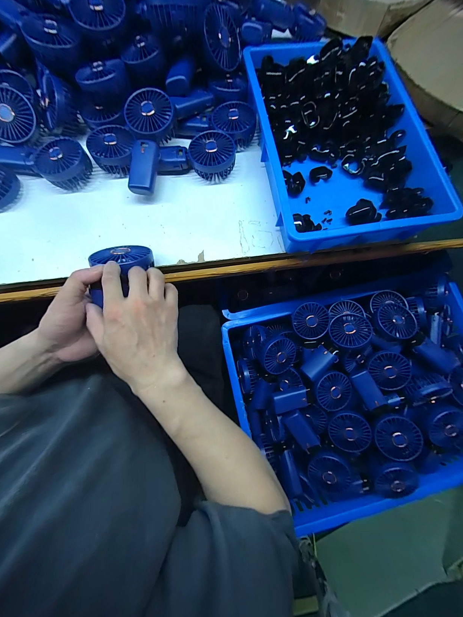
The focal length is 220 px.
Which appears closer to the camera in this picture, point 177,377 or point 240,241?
point 177,377

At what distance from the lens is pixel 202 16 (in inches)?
14.62

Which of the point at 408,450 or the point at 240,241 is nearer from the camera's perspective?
the point at 240,241

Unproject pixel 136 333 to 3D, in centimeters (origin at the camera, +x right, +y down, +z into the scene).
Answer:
(-10.3, 2.7, 24.8)

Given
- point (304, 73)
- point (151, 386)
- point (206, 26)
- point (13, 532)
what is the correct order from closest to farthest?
point (13, 532) < point (151, 386) < point (206, 26) < point (304, 73)

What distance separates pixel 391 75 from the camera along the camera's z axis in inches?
16.90

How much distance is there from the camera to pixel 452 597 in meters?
1.108

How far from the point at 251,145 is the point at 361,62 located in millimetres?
259

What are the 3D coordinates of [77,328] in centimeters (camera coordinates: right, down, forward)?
(-18.8, 2.3, 28.1)

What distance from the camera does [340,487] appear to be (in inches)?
18.88

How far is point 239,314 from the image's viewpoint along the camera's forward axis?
1.882 feet

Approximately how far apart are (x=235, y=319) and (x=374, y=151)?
0.461m

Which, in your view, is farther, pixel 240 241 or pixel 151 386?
pixel 240 241

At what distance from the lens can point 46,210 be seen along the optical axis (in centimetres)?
42.8

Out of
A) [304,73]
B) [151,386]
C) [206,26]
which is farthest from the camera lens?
[304,73]

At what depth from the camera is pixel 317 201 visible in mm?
431

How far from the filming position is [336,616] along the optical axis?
0.404 metres

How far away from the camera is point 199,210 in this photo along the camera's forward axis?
1.396ft

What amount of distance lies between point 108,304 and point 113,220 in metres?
0.250

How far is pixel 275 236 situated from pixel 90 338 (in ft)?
1.113

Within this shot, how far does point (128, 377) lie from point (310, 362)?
0.397 meters

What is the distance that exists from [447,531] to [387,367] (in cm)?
41.9

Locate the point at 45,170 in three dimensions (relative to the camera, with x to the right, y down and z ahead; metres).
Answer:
(-0.329, -0.245, 0.398)
